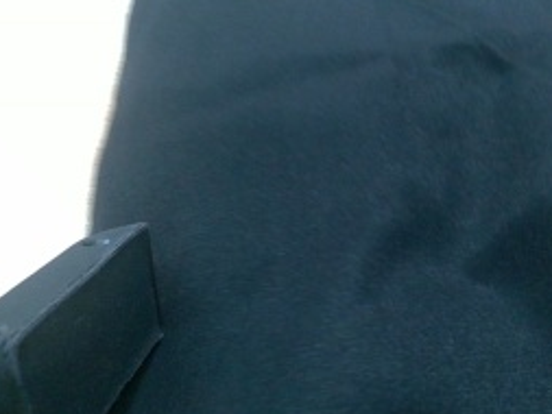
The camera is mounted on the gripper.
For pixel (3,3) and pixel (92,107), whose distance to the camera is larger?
pixel (3,3)
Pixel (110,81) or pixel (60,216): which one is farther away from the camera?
pixel (110,81)
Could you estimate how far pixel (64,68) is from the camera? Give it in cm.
20.5
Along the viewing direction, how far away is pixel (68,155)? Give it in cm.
18.1
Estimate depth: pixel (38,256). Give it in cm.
16.1
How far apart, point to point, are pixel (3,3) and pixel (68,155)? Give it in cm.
10.7
